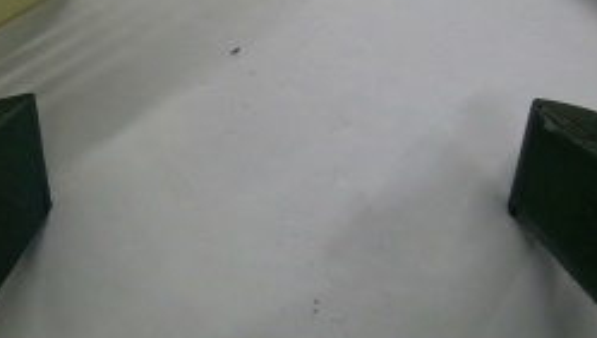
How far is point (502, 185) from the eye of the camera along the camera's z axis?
106 millimetres

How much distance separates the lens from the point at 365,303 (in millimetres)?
95

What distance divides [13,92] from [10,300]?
0.140 feet

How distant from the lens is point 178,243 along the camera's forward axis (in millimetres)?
95

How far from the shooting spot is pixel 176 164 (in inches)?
3.97

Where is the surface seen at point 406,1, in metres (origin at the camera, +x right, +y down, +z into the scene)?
(0.025, -0.039, 0.121)

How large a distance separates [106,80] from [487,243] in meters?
0.082

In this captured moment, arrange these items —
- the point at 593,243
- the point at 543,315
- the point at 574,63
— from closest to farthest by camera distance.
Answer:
1. the point at 593,243
2. the point at 543,315
3. the point at 574,63

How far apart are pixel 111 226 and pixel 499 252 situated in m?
0.072

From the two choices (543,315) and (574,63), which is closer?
(543,315)

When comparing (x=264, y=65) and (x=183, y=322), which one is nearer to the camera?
(x=183, y=322)

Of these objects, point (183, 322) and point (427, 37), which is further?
point (427, 37)

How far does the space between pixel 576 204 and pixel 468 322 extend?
2.9 cm

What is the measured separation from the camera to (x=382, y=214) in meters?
0.101

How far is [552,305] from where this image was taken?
0.098 m

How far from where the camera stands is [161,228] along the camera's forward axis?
0.315 ft

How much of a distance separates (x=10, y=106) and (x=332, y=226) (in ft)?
0.196

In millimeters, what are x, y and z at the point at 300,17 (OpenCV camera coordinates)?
(0, -34, 116)

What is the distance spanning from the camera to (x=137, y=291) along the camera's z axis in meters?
0.092

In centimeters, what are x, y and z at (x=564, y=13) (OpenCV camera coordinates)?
(6.1, -3.6, 12.4)

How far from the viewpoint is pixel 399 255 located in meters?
0.098

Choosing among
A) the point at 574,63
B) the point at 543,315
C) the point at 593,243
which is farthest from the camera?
the point at 574,63

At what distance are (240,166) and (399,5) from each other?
0.054 meters
